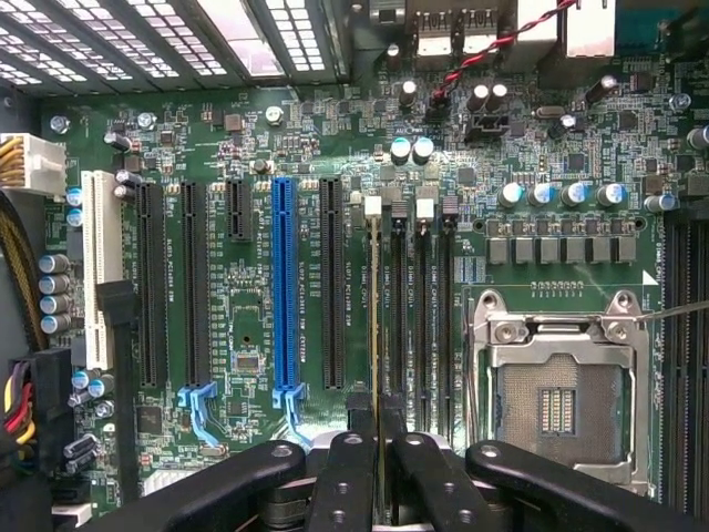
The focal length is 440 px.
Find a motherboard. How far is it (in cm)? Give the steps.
Position in the image: (324, 244)
Edges: (68, 277), (664, 277)
Size in pixels = 664 - 68 = 596 px
Physical size ≈ 26.4 cm
Distance from the camera = focal length × physical size / size in pixels = 440 × 26.4 / 596 = 19.5 cm
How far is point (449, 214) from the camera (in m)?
0.169
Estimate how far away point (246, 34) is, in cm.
15.0
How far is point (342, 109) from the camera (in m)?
0.190
